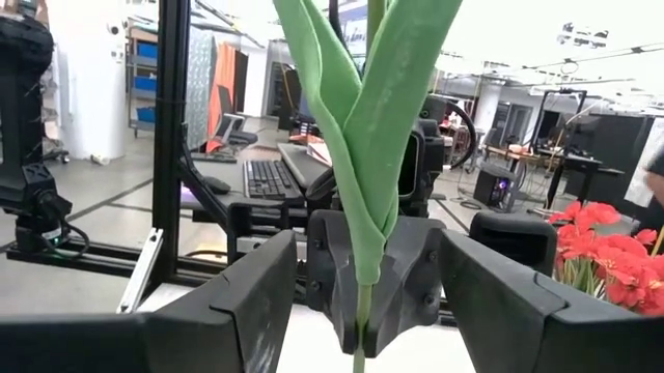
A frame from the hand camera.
Centering the claw on the green stem at (365, 289) means moving it 1 millimeter left and 18 millimeters down.
